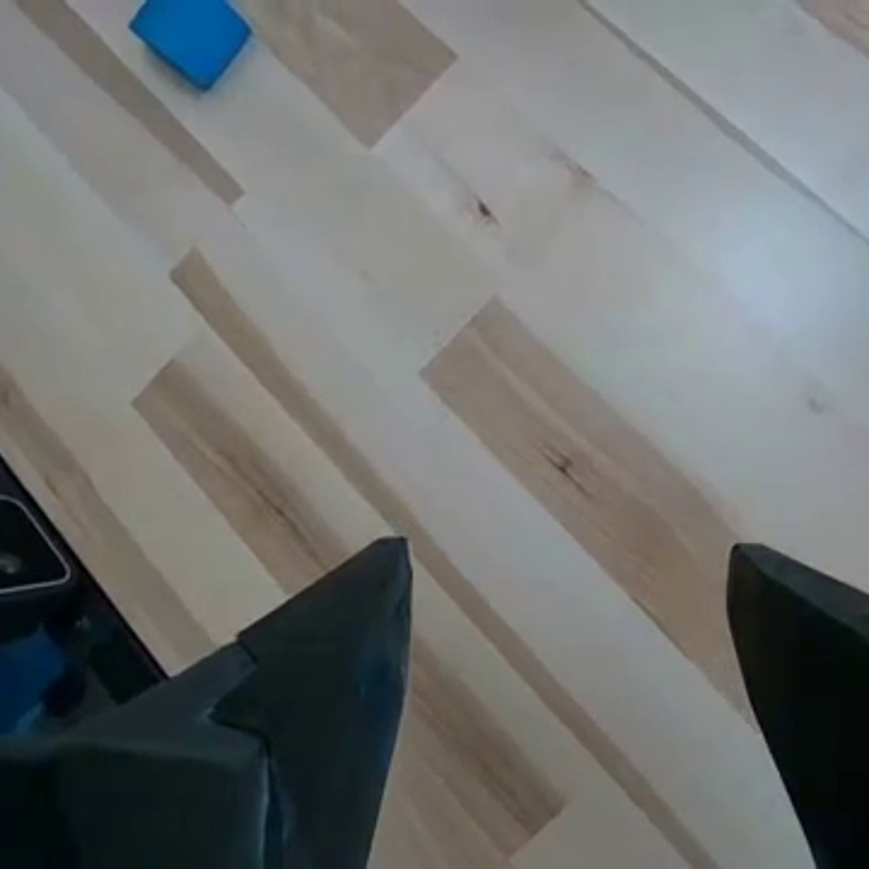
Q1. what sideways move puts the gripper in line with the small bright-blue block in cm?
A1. left: 12.1

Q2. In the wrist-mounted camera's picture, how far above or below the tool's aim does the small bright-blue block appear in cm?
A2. up: 9.3

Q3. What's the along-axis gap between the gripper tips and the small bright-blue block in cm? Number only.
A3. 22.6

